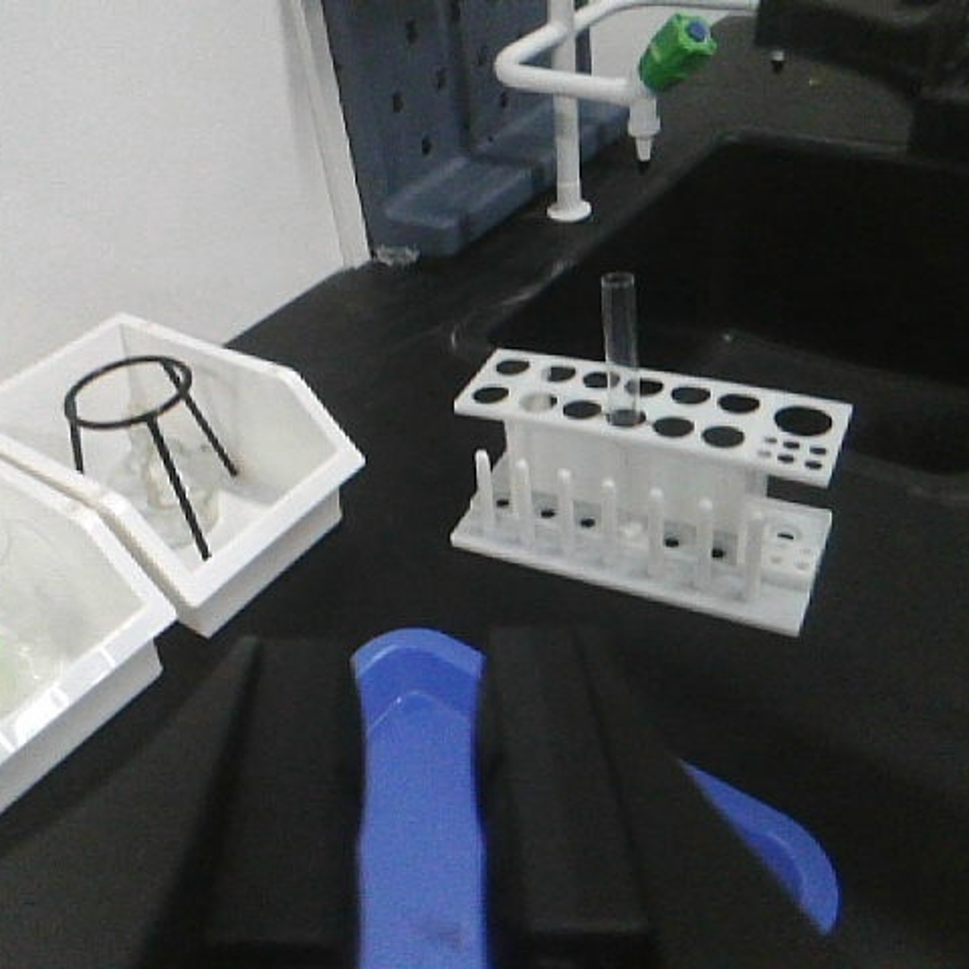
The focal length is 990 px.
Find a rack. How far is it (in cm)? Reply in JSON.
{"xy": [653, 479], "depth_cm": 59.2}
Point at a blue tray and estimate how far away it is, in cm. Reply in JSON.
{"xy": [418, 786], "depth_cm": 52.5}
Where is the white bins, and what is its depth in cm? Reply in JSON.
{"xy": [95, 546], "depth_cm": 55.9}
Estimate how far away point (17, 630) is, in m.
0.637
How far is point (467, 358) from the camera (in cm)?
85.1
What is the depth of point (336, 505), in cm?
69.1
